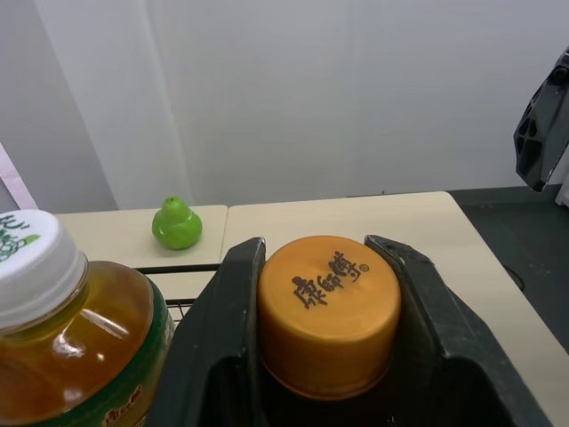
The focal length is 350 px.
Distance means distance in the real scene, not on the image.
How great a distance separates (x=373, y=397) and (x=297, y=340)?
0.074 ft

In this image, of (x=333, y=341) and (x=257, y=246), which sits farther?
(x=257, y=246)

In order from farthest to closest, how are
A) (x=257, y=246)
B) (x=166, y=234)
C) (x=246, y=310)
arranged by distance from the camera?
(x=166, y=234) > (x=257, y=246) > (x=246, y=310)

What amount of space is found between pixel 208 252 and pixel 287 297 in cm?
47.1

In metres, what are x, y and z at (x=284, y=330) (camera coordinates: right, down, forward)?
(0.000, 0.021, 0.064)

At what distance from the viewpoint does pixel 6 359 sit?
0.089 metres

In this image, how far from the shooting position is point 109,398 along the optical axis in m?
0.098

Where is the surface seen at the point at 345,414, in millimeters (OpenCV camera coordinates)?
(12, 40, 69)

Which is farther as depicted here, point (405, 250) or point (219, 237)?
point (219, 237)

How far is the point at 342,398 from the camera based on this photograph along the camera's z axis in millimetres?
67

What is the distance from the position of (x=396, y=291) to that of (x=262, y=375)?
0.032m

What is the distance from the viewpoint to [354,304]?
66mm

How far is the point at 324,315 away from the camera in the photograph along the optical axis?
2.54 inches

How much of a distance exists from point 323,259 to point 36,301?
0.224 feet

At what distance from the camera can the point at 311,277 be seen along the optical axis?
72 mm

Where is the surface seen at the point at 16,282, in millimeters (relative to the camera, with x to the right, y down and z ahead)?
(-60, 15, 77)

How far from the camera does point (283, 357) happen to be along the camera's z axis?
6.7 centimetres

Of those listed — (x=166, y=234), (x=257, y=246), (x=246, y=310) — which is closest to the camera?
(x=246, y=310)

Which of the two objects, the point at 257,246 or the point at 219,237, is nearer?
the point at 257,246

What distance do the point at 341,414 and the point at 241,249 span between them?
4.1cm

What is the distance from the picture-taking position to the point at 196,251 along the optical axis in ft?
1.719

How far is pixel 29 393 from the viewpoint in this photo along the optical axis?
0.090 m
